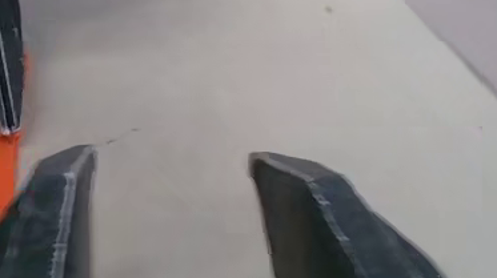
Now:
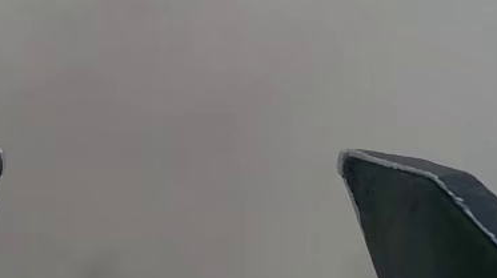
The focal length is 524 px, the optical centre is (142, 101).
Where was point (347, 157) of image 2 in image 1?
on the gripper
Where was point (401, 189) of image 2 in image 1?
on the gripper
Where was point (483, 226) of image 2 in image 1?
on the gripper
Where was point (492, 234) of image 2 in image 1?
on the gripper
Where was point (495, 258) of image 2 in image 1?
on the gripper
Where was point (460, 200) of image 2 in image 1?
on the gripper
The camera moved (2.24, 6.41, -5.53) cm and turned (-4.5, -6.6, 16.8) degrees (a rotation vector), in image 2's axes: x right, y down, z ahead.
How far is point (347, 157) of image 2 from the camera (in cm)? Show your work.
Same point in image 1: it moves with the camera, so can't triangulate
Depth ≈ 10.5 cm
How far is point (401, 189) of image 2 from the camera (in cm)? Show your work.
Same point in image 1: it moves with the camera, so can't triangulate
Depth ≈ 8.3 cm
